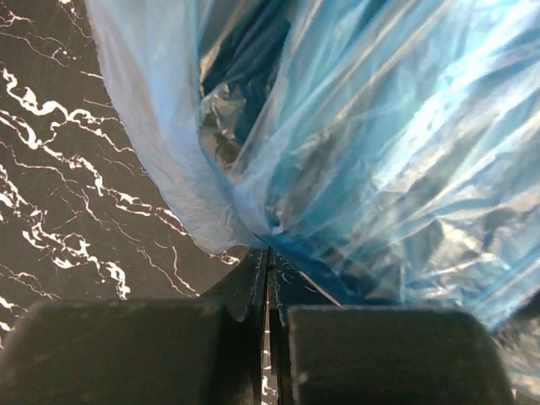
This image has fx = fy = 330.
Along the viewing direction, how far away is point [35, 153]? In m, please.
0.387

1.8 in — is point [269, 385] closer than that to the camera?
No.

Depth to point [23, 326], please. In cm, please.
3.3

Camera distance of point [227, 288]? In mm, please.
92

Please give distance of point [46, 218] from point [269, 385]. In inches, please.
16.9

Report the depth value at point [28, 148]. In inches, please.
15.3

